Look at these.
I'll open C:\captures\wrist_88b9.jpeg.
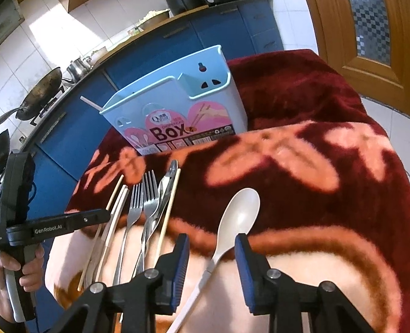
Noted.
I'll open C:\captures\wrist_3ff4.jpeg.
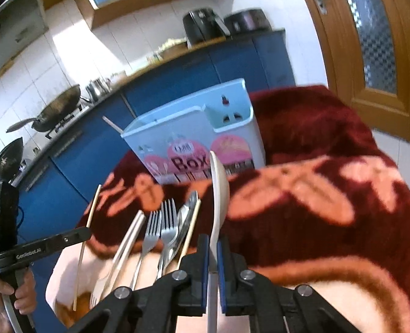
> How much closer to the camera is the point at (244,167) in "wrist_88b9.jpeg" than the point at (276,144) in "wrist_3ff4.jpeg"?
8.2 centimeters
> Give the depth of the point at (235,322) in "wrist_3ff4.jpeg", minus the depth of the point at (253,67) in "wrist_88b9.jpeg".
-26.1 centimeters
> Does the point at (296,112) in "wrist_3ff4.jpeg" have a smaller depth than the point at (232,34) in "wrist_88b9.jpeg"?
Yes
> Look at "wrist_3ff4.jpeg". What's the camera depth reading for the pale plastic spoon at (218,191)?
10.8 centimeters
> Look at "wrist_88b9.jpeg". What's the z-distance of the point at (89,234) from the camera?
24.2 centimeters
